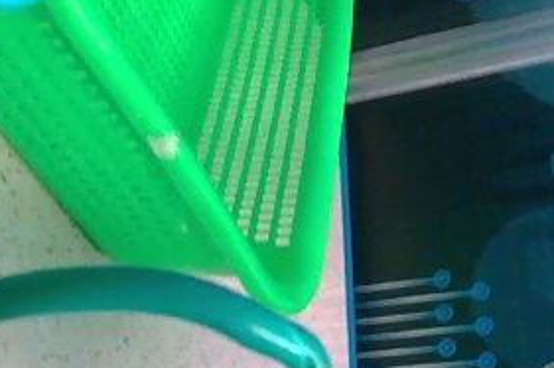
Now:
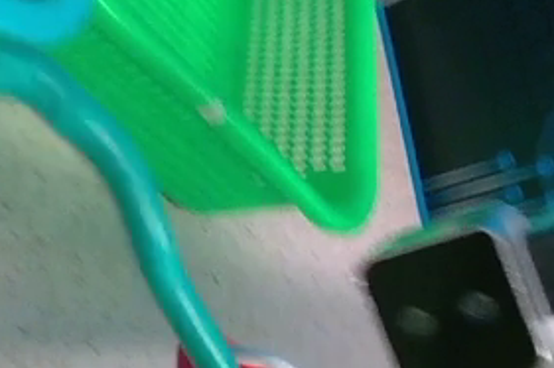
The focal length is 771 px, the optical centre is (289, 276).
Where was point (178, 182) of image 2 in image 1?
[106, 223]
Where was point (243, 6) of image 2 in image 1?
[210, 64]
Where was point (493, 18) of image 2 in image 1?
[449, 137]
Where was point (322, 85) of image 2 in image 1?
[279, 156]
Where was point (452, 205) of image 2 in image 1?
[380, 313]
